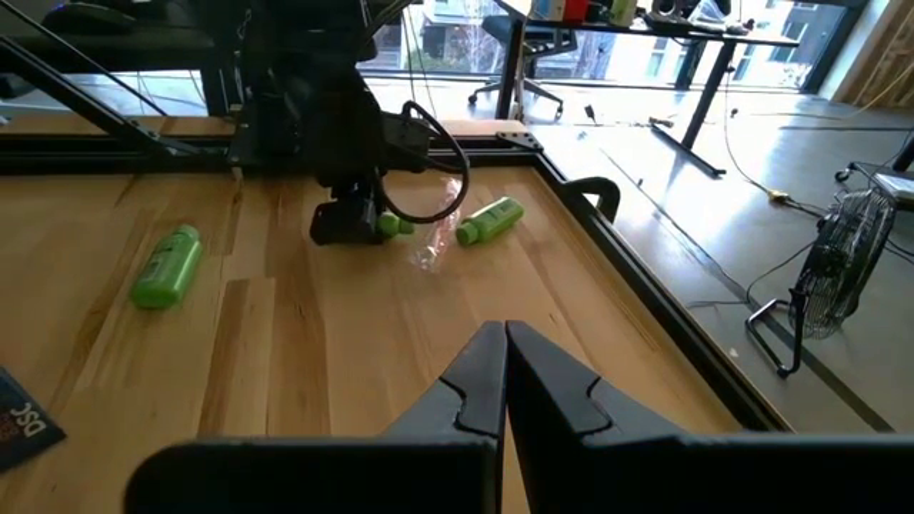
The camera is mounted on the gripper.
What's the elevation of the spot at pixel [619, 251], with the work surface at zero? About 0.016 m
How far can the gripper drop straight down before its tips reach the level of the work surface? About 0.229 m
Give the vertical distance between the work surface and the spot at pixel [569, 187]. About 0.023 m
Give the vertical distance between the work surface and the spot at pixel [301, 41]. About 0.214 m
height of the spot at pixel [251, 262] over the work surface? About 0.000 m
